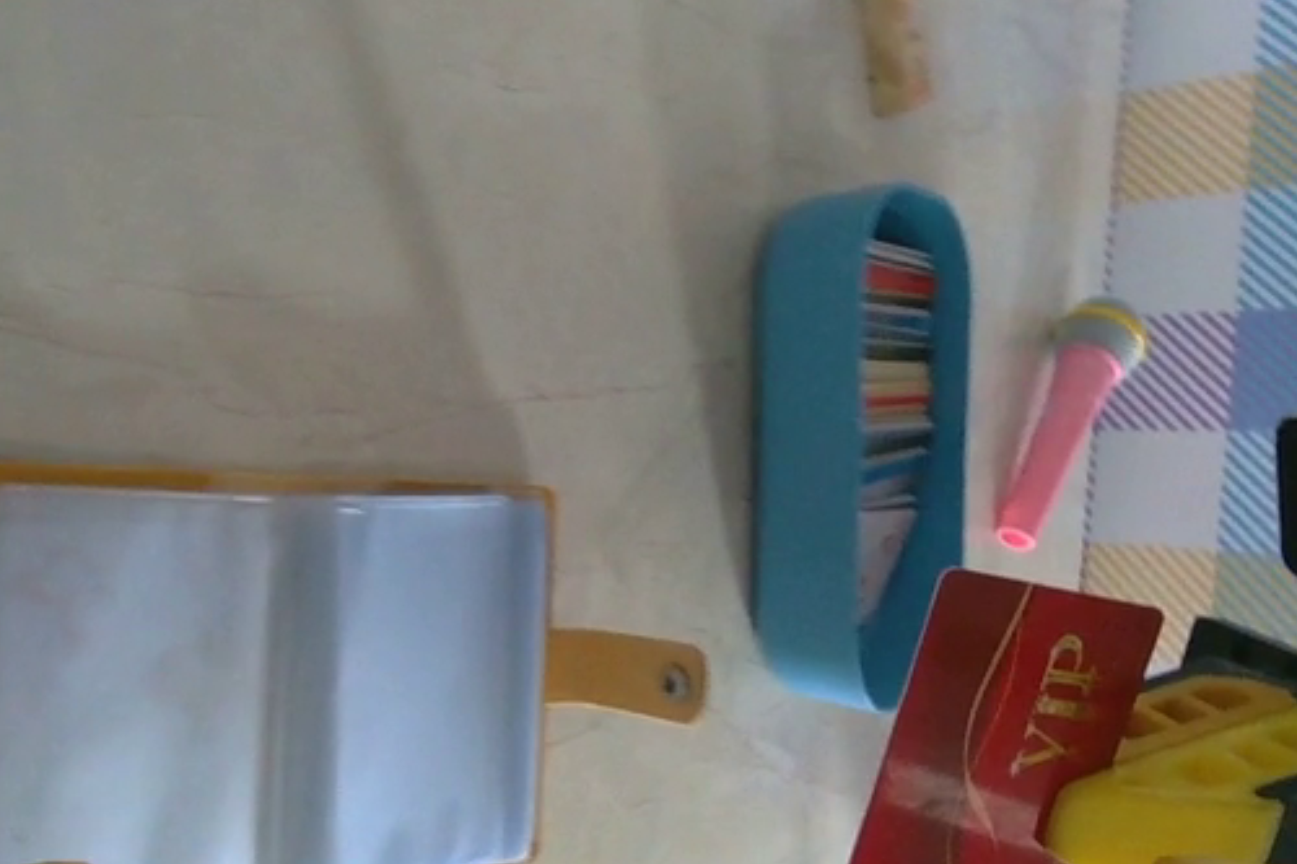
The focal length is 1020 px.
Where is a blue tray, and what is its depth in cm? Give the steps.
Location: (810, 299)
Opposite edges: (859, 706), (863, 190)
Size in pixels = sqrt((863 - 859)^2 + (706 - 190)^2) = 516 px
Actual size: about 17.7 cm
Depth = focal length * actual size / size in pixels = 1020 * 17.7 / 516 = 35.0 cm
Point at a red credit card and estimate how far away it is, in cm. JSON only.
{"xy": [1028, 670], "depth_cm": 19.3}
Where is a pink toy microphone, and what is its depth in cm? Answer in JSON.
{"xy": [1098, 338], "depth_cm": 61.2}
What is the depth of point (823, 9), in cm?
38.7
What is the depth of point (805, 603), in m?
0.353
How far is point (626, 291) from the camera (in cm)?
30.6
